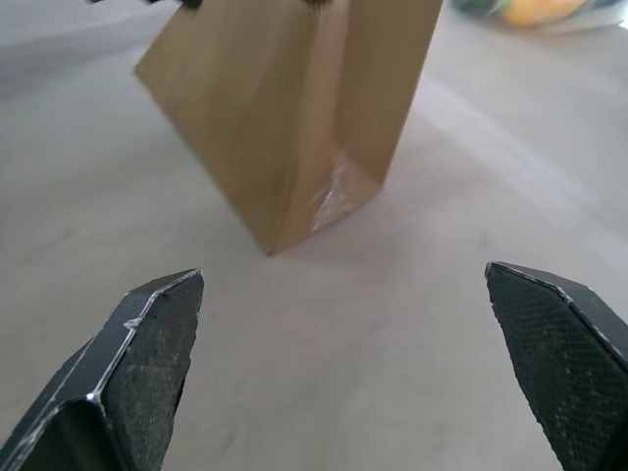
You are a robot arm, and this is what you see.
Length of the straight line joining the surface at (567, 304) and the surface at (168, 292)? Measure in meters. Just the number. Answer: 0.077
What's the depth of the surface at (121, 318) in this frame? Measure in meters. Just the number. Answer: 0.069
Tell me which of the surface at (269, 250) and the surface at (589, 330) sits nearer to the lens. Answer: surface at (589, 330)
